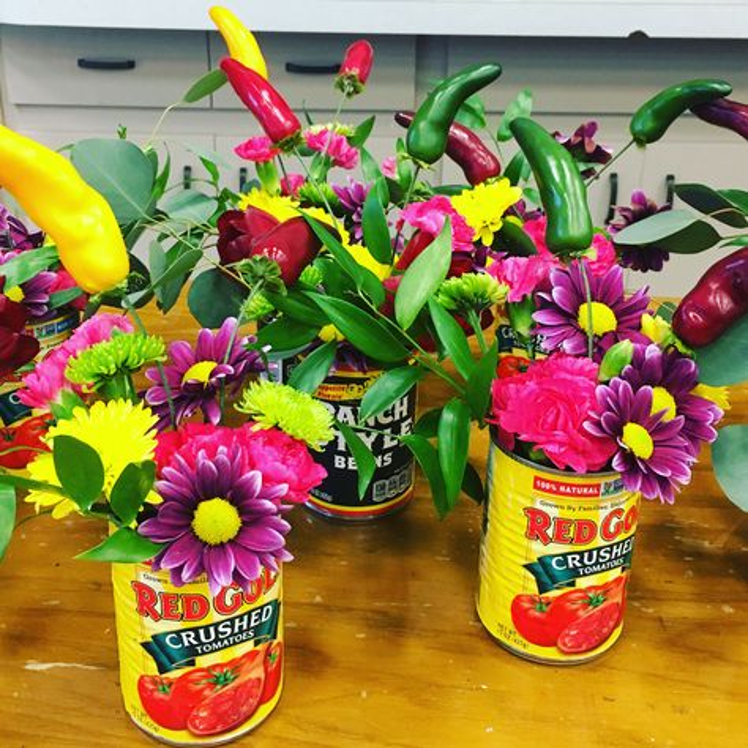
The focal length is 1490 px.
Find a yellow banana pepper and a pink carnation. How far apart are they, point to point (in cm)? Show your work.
Yellow banana pepper: pixel (239, 40), depth ≈ 96.3 cm
Pink carnation: pixel (553, 412), depth ≈ 79.8 cm
Difference in the image plane ≈ 30.0 cm
Depth difference = 96.3 − 79.8 = 16.5 cm
Total distance = √(difference in the image plane² + depth difference²) = √(30.0² + 16.5²) = 34.2 cm
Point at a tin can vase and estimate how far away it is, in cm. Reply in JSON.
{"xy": [554, 559], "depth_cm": 83.1}
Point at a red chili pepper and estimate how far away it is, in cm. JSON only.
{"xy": [464, 150], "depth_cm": 98.9}
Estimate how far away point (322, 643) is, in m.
0.881
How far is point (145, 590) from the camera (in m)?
0.763
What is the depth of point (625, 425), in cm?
78.5
